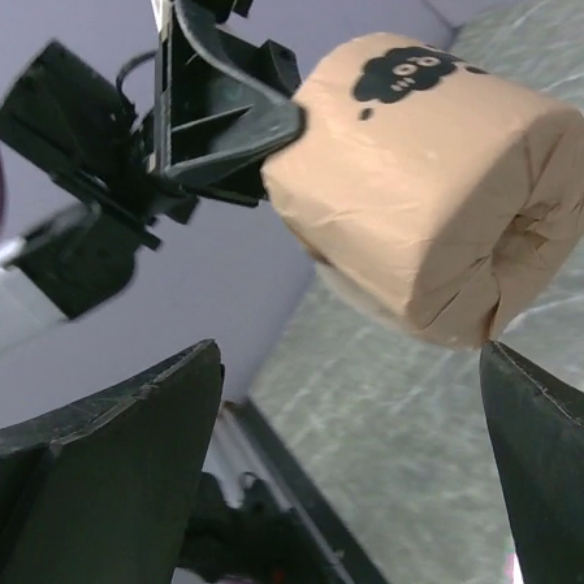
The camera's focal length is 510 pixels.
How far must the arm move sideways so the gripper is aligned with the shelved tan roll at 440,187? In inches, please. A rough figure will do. 1 inch right
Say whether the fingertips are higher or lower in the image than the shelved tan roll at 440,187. lower
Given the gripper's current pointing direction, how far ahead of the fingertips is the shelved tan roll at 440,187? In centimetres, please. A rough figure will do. 5 centimetres
